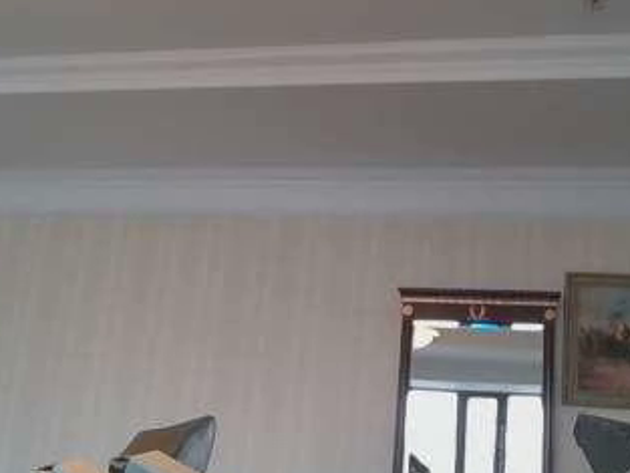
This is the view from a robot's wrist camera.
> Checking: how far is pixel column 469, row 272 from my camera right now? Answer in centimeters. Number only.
361.4
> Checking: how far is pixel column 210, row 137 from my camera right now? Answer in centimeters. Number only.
362.2
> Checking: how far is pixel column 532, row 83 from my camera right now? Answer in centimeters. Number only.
286.2
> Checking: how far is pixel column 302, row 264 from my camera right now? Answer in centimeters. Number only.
383.1
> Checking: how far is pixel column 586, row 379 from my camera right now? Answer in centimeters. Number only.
336.8
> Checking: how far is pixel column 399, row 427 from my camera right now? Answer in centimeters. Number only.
348.4
